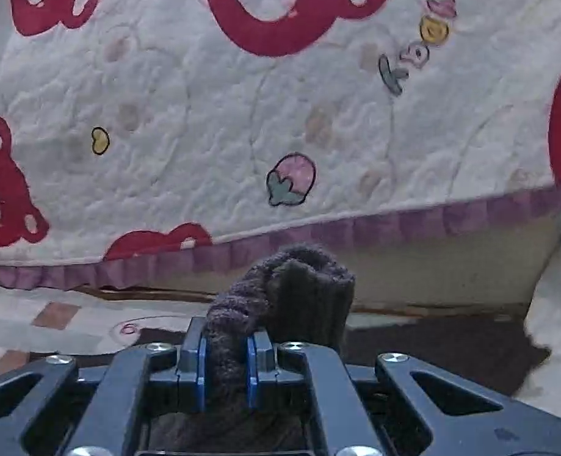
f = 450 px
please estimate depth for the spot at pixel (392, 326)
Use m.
0.591 meters, roughly.
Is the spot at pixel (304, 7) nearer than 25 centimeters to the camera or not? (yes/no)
no
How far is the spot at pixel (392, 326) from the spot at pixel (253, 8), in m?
Just about 0.447 meters.
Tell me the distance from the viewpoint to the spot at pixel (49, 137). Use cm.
Maybe 61.4 centimeters.
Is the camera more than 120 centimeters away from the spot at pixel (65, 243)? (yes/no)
no
